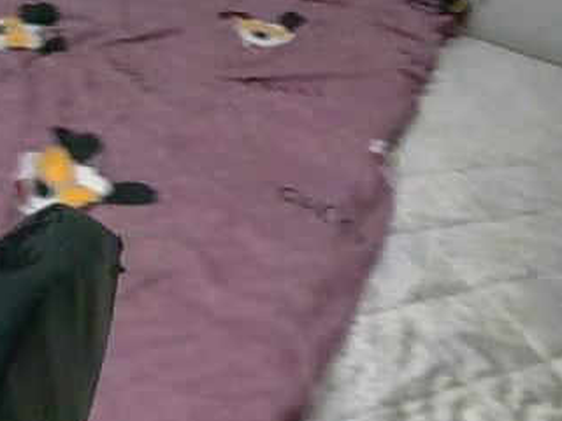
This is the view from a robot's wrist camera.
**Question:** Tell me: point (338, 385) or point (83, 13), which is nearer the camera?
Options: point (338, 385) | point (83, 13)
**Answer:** point (338, 385)

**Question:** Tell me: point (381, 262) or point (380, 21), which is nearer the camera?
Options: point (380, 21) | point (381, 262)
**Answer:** point (381, 262)

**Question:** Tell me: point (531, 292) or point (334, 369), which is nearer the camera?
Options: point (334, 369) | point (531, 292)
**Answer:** point (334, 369)

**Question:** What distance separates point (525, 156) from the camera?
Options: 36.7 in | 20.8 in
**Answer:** 36.7 in

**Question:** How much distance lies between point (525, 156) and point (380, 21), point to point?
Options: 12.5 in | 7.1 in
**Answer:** 12.5 in

